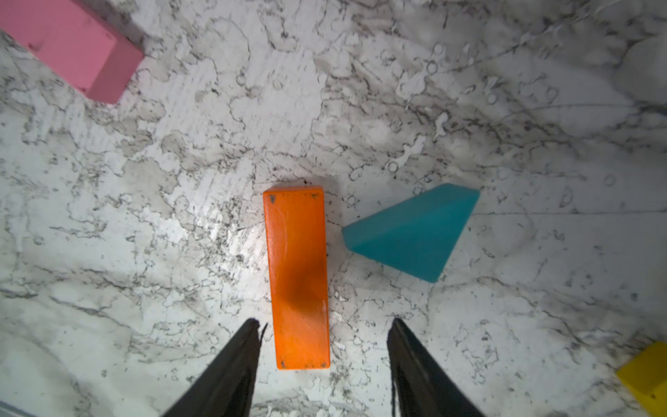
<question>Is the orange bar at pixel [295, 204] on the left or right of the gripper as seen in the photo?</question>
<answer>left</answer>
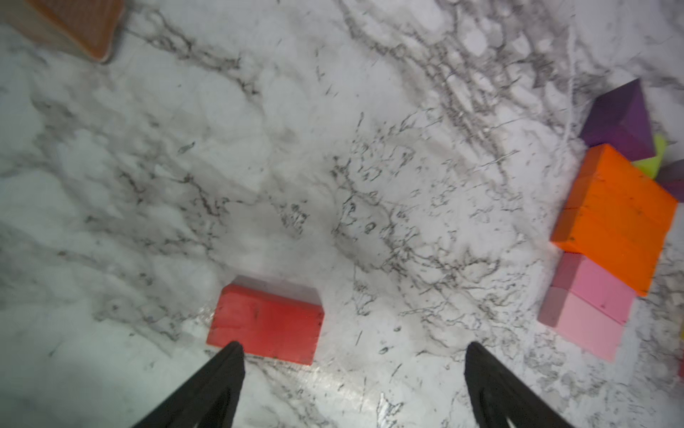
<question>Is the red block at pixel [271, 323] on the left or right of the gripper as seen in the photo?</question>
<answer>left</answer>
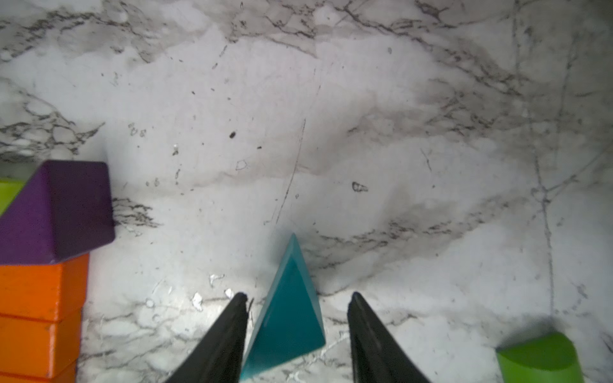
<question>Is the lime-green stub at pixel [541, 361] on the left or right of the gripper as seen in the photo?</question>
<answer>right</answer>
